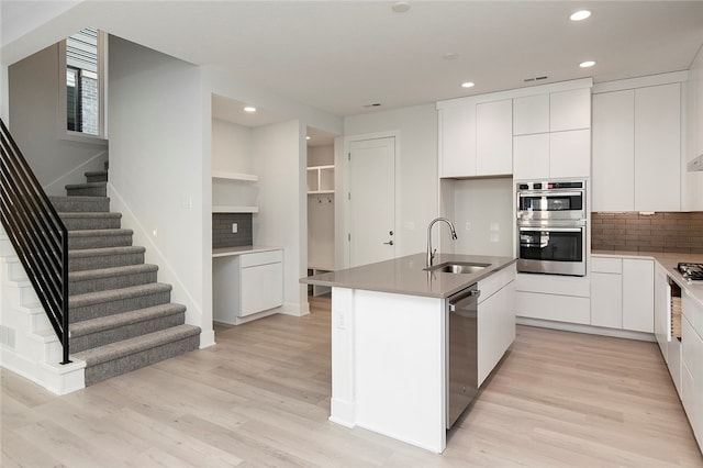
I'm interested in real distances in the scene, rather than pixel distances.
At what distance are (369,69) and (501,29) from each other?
131cm

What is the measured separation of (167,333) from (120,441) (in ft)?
4.95

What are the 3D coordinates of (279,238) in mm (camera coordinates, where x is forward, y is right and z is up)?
(5441, -924, -63)

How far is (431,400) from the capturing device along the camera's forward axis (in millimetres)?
2266

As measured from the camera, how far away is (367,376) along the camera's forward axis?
8.22ft

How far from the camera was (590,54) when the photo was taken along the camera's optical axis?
3719mm

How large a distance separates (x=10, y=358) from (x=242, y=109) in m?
3.15

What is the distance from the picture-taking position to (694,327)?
227 cm

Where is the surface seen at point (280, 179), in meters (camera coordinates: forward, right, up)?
(5.41, -0.90, 0.69)

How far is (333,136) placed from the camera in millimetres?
6094

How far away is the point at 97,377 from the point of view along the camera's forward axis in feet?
10.5

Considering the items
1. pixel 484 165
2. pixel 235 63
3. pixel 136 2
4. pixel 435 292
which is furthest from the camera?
pixel 484 165

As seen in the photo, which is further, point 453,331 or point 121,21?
point 121,21

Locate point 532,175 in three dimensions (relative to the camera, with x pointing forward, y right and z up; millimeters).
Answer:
(4680, 1996, 649)

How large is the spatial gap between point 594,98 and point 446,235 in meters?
2.25

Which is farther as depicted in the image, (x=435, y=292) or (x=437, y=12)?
(x=437, y=12)

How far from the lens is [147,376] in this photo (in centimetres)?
334

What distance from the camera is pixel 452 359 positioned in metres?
2.33

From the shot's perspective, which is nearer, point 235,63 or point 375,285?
point 375,285

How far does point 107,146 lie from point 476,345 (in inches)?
225

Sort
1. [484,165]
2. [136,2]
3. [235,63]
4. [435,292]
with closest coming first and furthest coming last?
[435,292], [136,2], [235,63], [484,165]

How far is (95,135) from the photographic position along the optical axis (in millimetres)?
5922

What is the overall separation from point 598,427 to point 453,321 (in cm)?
112
